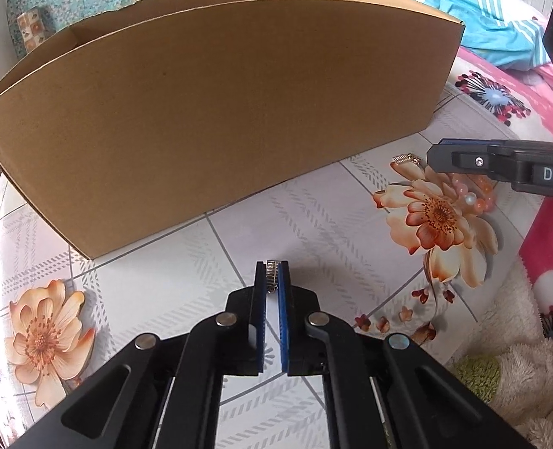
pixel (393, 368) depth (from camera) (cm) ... 5.9
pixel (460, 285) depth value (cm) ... 12.8
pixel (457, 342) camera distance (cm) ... 10.9
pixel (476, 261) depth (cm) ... 13.6
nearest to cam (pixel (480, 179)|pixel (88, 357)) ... pixel (88, 357)
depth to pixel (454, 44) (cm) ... 12.3
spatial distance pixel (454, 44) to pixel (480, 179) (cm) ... 11.2
